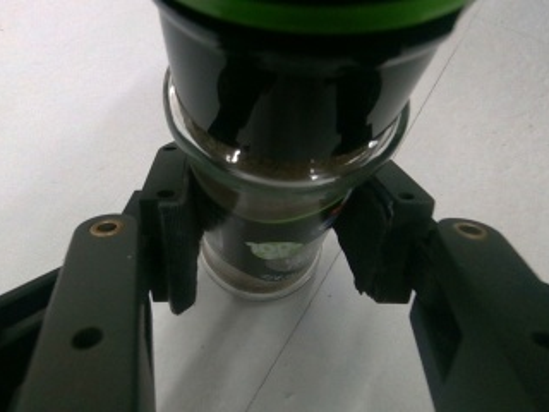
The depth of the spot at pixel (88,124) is 15.1 centimeters.
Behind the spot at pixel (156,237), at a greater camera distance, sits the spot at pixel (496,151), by 10.1 centimeters.
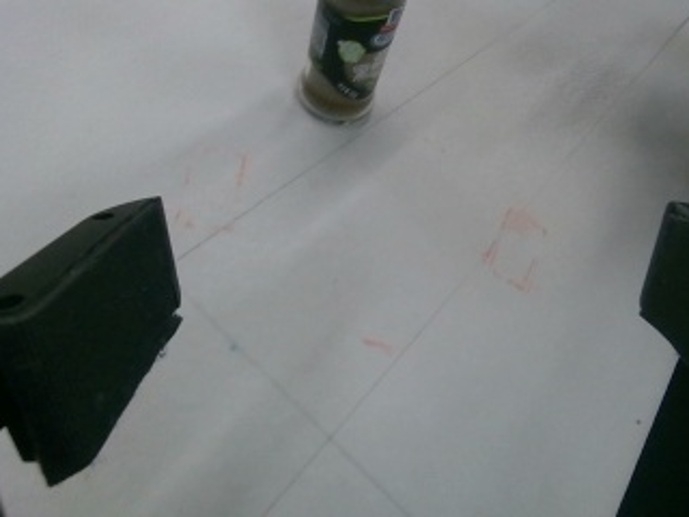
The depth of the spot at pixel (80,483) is 15.1 centimeters.
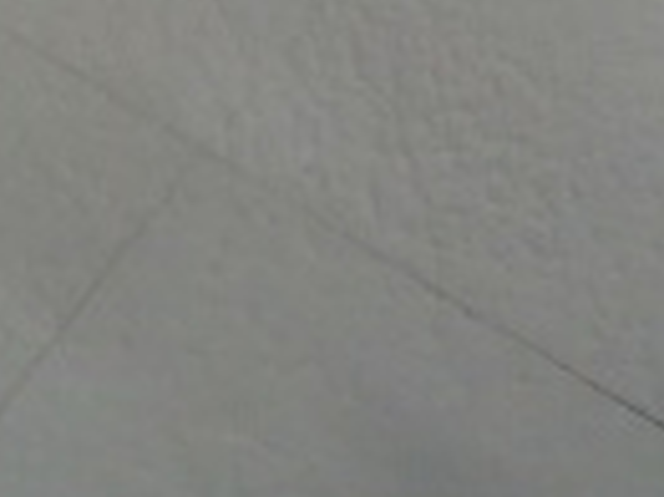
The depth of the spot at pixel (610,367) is 17.5 centimeters.
